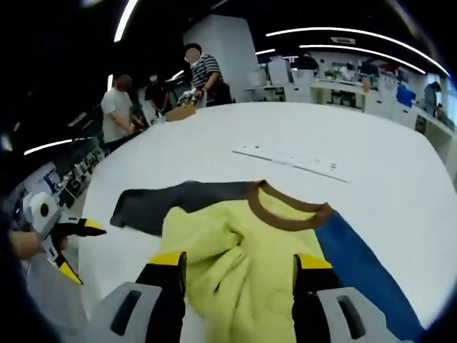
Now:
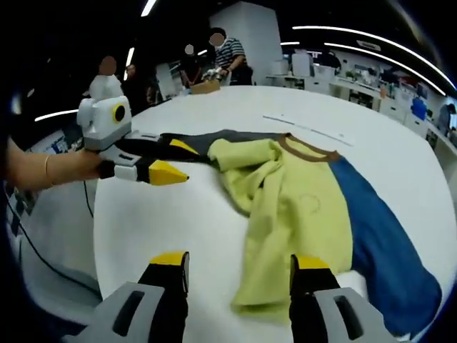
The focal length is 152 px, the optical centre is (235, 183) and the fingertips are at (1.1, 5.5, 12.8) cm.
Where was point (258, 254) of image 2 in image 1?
out of view
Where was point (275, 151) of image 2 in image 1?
[236, 235]
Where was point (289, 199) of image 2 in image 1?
[250, 310]
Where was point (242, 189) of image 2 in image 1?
[195, 293]
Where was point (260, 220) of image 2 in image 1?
[214, 334]
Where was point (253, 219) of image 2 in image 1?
[208, 330]
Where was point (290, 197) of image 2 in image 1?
[253, 305]
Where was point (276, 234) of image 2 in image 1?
out of view
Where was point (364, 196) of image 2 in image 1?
[362, 273]
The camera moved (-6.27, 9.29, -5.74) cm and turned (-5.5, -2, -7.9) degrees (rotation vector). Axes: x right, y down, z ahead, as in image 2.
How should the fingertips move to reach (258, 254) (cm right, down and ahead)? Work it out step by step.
Match in image 1: out of view, so can't triangulate
Estimated depth ≈ 14.0 cm
Right of the camera ≈ 2.2 cm
Down from the camera ≈ 7.1 cm
Offset = (right, down, depth) - fingertips = (2.2, 7.1, 14.0) - (1.1, 5.5, 12.8) = (1.1, 1.6, 1.2) cm
If I closed now, would that point be between the fingertips? maybe
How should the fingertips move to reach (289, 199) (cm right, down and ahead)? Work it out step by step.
Match in image 1: (250, 310)
Lens distortion: too large to triangulate
Estimated depth ≈ 17.1 cm
Right of the camera ≈ 6.3 cm
Down from the camera ≈ 1.9 cm
Offset = (right, down, depth) - fingertips = (6.3, 1.9, 17.1) - (1.1, 5.5, 12.8) = (5.2, -3.6, 4.3) cm
If I closed now, would that point be between the fingertips? no
